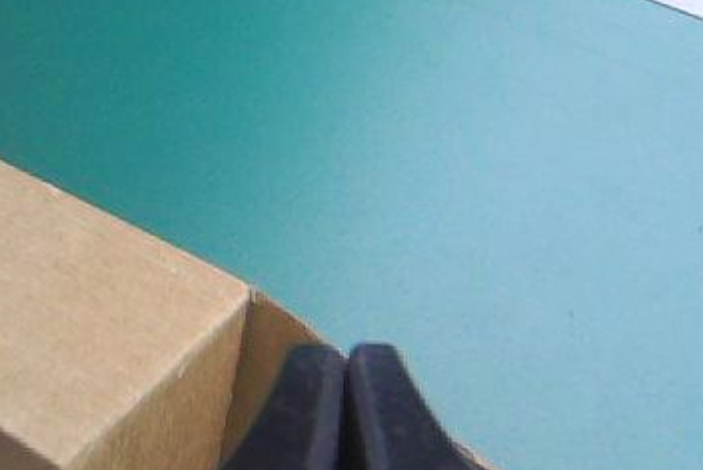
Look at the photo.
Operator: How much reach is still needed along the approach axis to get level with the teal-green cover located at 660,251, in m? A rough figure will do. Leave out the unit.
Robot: 0.35
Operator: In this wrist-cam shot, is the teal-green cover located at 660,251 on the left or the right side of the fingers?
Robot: right
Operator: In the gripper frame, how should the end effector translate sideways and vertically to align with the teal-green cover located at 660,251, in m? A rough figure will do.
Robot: right 0.17 / down 0.15
